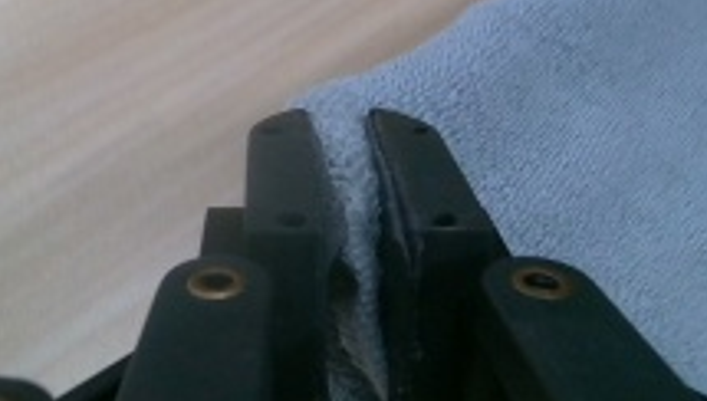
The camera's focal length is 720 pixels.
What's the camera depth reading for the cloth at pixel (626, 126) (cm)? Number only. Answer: 19.7
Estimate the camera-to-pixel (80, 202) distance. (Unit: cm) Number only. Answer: 15.3
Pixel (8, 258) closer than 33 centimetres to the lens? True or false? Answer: true
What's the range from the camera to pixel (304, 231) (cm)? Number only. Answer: 8.2
